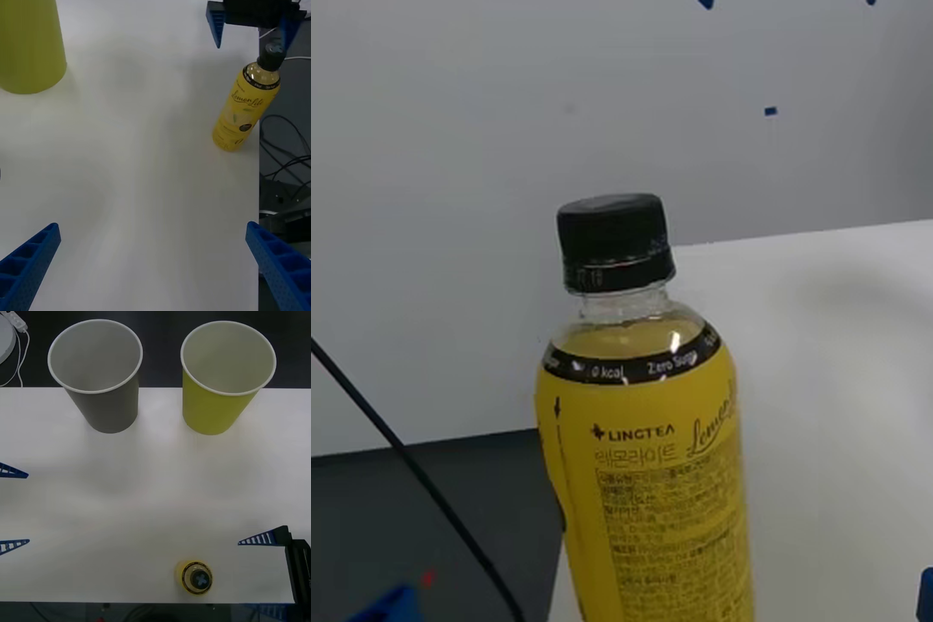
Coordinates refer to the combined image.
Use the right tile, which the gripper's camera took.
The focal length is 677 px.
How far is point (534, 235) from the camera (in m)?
1.758
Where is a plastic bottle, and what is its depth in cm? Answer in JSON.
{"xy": [653, 506], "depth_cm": 19.4}
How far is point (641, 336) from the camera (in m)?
0.186
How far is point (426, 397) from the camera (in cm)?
193.0
